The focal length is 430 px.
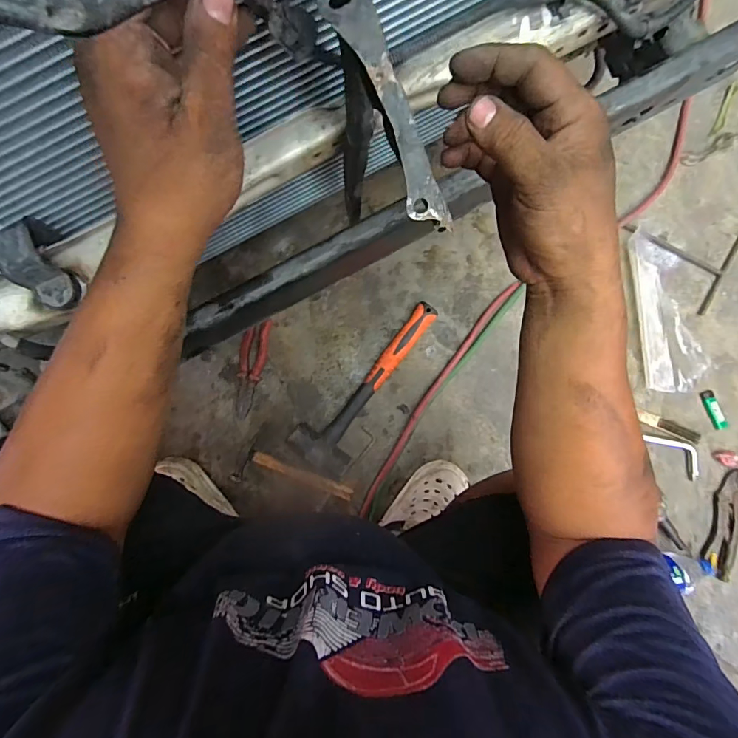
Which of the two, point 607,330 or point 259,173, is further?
point 259,173

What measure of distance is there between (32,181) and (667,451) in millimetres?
1043

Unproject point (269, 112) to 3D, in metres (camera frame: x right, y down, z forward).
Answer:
(-0.082, -0.210, 0.357)

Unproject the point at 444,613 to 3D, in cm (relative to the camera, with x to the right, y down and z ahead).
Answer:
(5.4, 17.6, 30.4)

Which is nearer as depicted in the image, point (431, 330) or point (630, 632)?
point (630, 632)

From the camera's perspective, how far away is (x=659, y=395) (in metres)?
0.851

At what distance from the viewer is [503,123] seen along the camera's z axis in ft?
0.820

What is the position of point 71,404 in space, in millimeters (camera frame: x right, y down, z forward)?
(-190, 23, 272)

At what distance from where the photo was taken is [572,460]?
1.109ft

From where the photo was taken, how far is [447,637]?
0.907 ft

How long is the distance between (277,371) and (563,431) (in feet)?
2.018

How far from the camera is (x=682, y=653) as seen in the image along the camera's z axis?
26.5 centimetres

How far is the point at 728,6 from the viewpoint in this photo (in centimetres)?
83.3

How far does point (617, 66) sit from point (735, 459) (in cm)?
74.2

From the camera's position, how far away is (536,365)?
33.0cm

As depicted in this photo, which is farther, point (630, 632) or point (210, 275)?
point (210, 275)

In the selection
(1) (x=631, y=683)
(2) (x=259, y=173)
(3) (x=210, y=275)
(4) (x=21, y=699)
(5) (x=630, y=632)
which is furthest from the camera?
(3) (x=210, y=275)

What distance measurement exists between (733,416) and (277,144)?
97.4 centimetres

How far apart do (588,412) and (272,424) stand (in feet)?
2.127

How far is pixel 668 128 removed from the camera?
84.3 centimetres

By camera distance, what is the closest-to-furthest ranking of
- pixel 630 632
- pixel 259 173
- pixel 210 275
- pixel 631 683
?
pixel 631 683
pixel 630 632
pixel 259 173
pixel 210 275

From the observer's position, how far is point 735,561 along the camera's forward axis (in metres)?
0.846

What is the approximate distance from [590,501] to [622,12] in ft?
1.318
